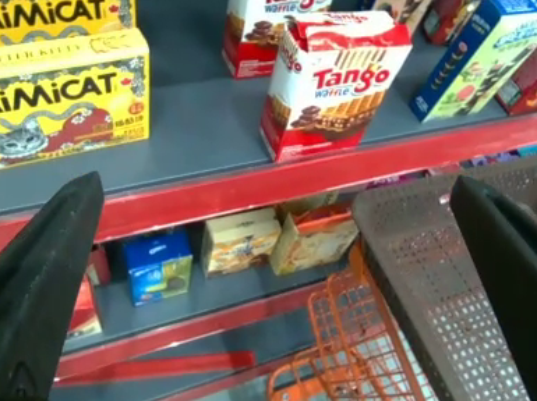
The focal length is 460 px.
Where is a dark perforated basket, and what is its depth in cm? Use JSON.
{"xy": [419, 256], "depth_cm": 60.2}
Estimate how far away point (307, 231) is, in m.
0.754
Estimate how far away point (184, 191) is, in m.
0.434
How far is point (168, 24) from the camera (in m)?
0.561
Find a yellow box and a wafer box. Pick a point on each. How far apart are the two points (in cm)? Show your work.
Yellow box: pixel (13, 6), depth: about 39.1 cm
Wafer box: pixel (343, 48), depth: about 36.2 cm
Offset across the image: about 28.2 cm
Depth offset = 39.1 - 36.2 = 2.9 cm
Total distance = sqrt(offset across the image^2 + depth offset^2) = sqrt(28.2^2 + 2.9^2) = 28.3 cm
